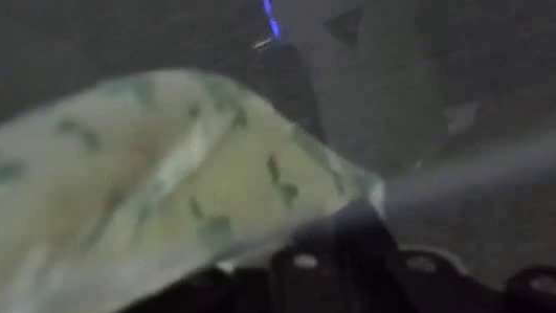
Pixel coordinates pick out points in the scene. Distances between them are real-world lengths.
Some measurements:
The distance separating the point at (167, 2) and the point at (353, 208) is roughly 35.0 cm.
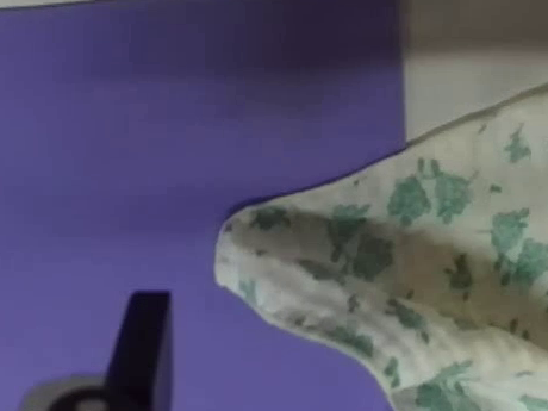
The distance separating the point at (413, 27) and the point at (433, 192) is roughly 4.8 cm.
